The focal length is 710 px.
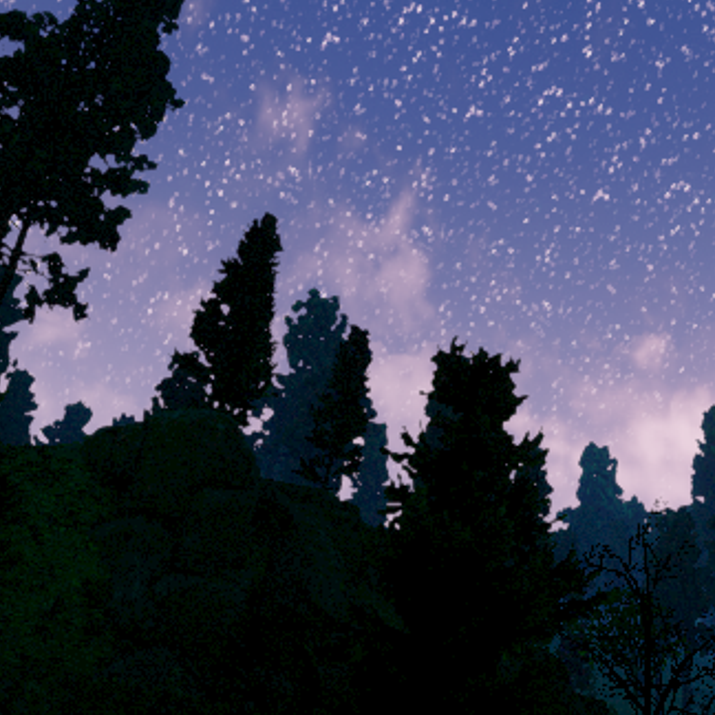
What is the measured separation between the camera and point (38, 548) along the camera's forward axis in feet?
88.1

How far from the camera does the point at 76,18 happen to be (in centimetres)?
5605

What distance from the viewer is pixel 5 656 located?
2311 centimetres

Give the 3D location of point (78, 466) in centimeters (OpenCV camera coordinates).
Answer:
(-1107, 433, 3137)

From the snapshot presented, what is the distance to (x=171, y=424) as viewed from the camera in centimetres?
3099

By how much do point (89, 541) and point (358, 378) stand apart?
33.2 m

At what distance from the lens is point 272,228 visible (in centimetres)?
4547

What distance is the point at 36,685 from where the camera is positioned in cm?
1908

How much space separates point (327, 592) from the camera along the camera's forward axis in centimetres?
2887

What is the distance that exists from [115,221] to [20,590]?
33.2 meters

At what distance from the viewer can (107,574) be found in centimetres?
2697

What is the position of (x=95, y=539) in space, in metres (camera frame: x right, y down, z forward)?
(-9.18, 6.49, 27.87)

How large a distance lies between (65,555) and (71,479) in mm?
4178

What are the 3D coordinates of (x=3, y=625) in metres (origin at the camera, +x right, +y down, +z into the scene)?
(-10.59, 8.14, 24.24)

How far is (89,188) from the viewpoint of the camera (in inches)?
2002
